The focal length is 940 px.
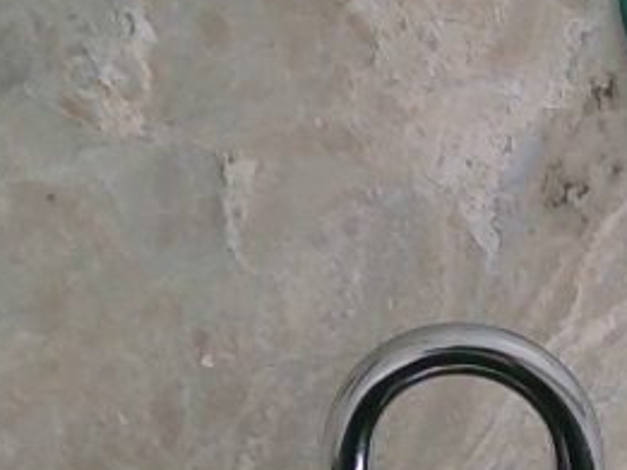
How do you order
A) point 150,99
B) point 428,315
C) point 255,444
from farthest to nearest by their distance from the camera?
point 428,315 → point 255,444 → point 150,99

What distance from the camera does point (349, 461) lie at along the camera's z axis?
9.2cm

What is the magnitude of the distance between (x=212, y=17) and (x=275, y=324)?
73 mm

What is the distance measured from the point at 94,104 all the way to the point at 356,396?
12.6cm

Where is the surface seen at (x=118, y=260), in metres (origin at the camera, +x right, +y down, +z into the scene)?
(-0.041, 0.005, 0.208)

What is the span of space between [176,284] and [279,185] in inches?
1.31

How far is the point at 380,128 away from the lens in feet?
0.78

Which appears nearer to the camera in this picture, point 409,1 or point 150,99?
point 150,99

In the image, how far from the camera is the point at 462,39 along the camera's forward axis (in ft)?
0.81

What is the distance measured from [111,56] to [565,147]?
13.7 cm

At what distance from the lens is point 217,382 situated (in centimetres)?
22.6

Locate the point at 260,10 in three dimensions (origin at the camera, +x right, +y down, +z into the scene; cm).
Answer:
(-1.1, -5.0, 21.5)

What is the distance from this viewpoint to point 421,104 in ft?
0.80

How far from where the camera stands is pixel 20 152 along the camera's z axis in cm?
19.4

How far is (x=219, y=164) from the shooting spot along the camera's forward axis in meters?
0.22

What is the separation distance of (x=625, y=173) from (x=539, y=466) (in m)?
0.10

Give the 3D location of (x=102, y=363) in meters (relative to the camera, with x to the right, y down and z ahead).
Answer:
(-0.045, 0.028, 0.210)

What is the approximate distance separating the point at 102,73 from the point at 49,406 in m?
0.07

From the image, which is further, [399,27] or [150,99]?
[399,27]

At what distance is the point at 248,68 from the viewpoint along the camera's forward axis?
21.6 centimetres

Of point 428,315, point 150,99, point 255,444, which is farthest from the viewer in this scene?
point 428,315

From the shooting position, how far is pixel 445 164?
25.0 cm

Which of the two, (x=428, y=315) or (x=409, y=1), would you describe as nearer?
(x=409, y=1)
